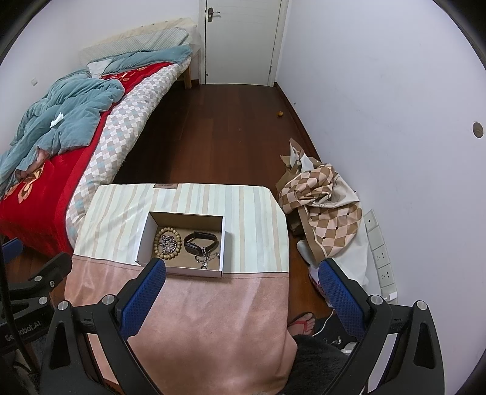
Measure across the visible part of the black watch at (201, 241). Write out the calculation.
True size ~ 5.6 cm
Opposite edges: (201, 231), (201, 256)
Size in pixels = 256 - 231 = 25 px
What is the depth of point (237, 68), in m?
1.76
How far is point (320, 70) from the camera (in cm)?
95.3
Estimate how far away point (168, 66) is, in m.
1.10
